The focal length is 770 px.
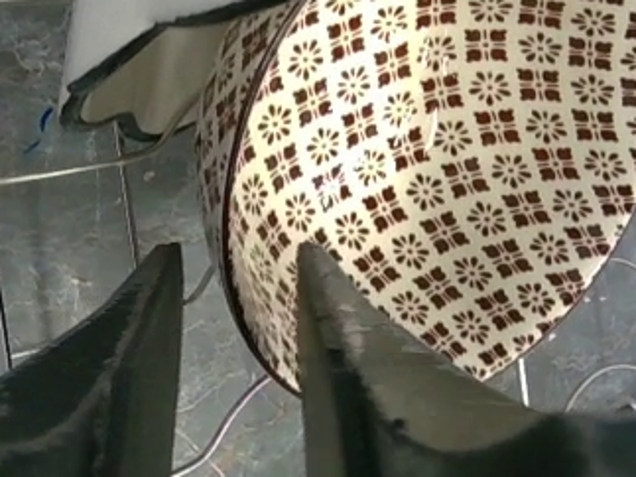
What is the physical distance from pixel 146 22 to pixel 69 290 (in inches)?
5.35

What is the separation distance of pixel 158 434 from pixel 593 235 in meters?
0.123

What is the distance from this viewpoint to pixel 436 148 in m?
0.198

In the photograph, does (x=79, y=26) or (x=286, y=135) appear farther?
(x=286, y=135)

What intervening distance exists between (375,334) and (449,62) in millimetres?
109

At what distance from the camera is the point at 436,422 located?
0.241 feet

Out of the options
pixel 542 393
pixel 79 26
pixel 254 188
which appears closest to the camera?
pixel 79 26

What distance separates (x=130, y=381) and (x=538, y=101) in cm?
13.9

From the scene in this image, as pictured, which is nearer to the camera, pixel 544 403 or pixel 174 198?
pixel 174 198

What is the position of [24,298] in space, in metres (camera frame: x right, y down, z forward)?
(-0.081, 0.017, 0.209)

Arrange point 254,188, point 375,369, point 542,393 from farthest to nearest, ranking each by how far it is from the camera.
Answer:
point 542,393, point 254,188, point 375,369

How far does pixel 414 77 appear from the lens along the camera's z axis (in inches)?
7.54

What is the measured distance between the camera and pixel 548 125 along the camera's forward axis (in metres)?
0.192

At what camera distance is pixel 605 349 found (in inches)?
13.88

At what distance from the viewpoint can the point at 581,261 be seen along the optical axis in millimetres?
191

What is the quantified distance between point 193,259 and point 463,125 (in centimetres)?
9.2

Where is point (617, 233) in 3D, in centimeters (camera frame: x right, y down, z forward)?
(7.0, -0.2, 18.9)

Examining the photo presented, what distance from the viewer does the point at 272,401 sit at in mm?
256

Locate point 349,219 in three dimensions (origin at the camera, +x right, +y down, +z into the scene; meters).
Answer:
(0.007, -0.005, 0.192)

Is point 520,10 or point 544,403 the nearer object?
point 520,10

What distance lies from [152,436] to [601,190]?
0.427ft

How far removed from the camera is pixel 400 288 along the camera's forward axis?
0.634ft

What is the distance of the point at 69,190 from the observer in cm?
21.5
